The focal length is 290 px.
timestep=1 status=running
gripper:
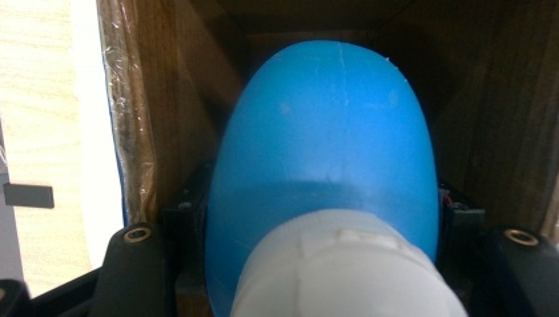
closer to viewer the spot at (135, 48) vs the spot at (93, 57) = the spot at (135, 48)
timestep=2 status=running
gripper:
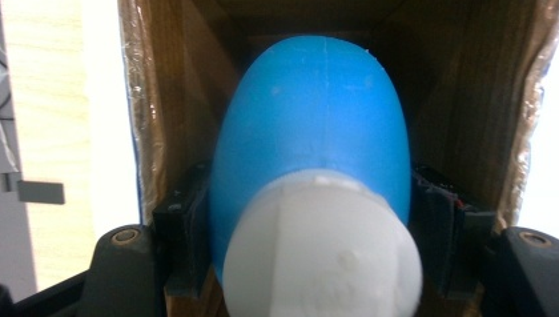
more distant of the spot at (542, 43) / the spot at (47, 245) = the spot at (47, 245)
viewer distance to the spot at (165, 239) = 6.7cm
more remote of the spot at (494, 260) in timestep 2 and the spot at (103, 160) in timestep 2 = the spot at (103, 160) in timestep 2
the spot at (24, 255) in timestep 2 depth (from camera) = 29.4cm
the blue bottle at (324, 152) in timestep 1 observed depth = 6.8cm
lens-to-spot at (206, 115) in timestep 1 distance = 9.5cm
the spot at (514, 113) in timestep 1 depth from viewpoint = 7.9cm
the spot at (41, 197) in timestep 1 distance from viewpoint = 26.5cm
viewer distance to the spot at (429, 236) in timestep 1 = 7.4cm
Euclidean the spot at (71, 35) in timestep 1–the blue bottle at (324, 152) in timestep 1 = 26.1cm
